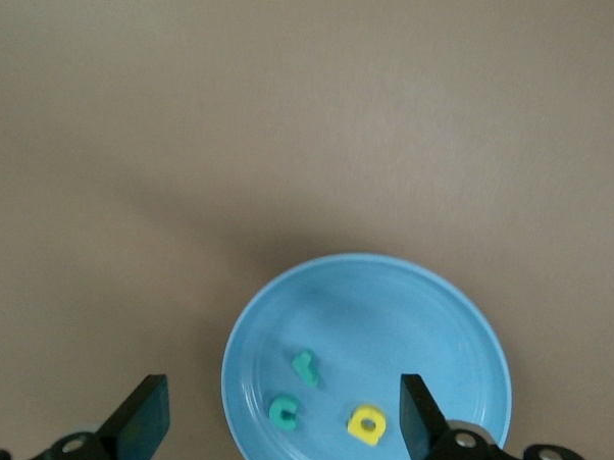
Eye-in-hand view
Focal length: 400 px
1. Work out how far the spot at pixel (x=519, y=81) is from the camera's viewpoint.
Estimated at 25.6 cm.
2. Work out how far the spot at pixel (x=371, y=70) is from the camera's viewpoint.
Estimated at 27.1 cm.
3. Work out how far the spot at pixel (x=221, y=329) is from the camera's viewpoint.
Estimated at 30.9 cm.
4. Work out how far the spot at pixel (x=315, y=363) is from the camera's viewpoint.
Estimated at 29.2 cm.
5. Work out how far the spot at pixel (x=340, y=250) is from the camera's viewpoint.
Estimated at 28.7 cm.
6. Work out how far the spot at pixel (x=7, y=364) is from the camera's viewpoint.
Estimated at 34.6 cm.
